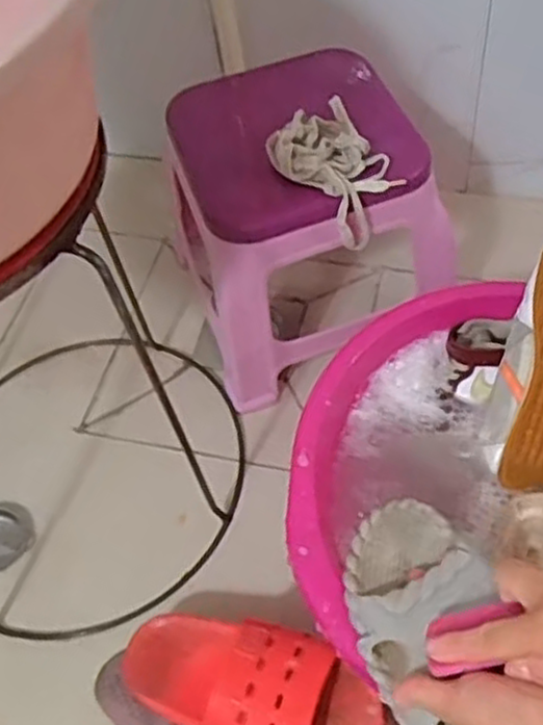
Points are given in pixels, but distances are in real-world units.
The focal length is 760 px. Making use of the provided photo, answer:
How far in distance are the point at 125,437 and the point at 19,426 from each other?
129 mm

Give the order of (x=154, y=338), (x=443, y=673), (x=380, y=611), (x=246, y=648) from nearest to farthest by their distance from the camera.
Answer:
(x=443, y=673)
(x=380, y=611)
(x=246, y=648)
(x=154, y=338)

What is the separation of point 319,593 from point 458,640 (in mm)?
133

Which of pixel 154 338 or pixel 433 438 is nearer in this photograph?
pixel 433 438

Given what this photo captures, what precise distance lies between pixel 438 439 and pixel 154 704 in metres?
0.332

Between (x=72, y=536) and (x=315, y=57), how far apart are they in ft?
1.901

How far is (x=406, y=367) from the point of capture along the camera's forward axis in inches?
29.06

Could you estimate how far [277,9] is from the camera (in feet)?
2.818

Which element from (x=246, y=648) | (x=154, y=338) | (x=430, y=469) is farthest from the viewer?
(x=154, y=338)

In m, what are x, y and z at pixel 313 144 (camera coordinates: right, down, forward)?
(0.039, -0.205, 0.702)

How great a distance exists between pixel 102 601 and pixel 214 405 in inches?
9.14

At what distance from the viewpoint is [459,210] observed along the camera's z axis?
1.046 meters

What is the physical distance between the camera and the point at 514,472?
2.174 feet

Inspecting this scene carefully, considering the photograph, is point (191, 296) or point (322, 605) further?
point (191, 296)

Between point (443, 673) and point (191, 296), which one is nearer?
point (443, 673)

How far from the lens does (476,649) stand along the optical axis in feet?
1.504

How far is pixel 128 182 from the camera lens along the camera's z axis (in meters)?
1.064

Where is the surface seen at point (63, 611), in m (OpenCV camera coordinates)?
(-0.204, 0.245, 0.796)

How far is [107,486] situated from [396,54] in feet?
1.968

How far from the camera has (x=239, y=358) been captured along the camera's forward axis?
32.63 inches

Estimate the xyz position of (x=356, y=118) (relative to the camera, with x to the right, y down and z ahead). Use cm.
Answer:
(8.2, -23.8, 72.5)

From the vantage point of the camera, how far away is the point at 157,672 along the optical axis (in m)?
0.685

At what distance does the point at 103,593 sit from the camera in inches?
31.56
